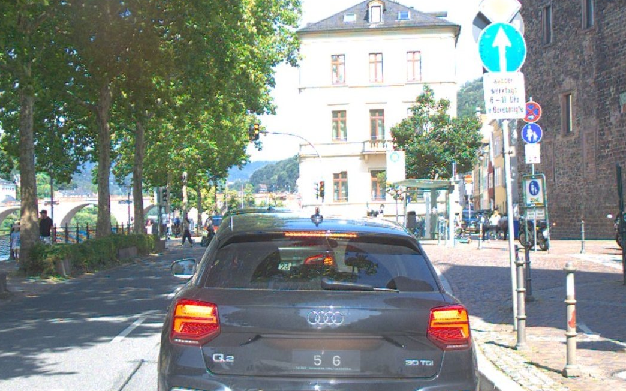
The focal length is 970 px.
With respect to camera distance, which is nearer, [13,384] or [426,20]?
[13,384]

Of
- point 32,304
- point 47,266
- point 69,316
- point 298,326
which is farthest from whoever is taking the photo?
point 47,266

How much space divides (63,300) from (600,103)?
32.7 m

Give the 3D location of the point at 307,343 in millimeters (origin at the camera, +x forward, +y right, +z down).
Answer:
(4993, -31, 729)

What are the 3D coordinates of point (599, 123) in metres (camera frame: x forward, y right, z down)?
(45.67, 13.39, -3.22)

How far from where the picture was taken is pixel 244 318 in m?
4.93

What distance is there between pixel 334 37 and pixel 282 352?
65454 mm

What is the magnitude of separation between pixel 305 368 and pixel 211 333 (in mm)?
519

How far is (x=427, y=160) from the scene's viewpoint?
43.7 meters

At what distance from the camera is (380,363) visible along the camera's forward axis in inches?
203

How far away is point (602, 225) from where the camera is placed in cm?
4553

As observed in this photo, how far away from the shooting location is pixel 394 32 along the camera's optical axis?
68.9 m

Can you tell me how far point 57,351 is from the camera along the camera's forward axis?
10.9 metres

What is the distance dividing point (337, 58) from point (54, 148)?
97.3 feet

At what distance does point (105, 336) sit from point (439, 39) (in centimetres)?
5893

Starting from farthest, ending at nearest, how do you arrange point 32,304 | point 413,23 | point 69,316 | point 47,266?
point 413,23 > point 47,266 > point 32,304 > point 69,316

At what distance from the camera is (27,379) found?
8984 millimetres

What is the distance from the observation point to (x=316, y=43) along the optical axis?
228 feet

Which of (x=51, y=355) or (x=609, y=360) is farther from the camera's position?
(x=51, y=355)

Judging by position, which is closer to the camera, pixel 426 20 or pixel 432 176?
pixel 432 176

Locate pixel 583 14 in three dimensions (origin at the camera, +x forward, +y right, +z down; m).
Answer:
(47.38, 13.05, -8.33)

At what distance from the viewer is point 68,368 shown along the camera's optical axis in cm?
960

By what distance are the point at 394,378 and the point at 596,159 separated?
43.3m
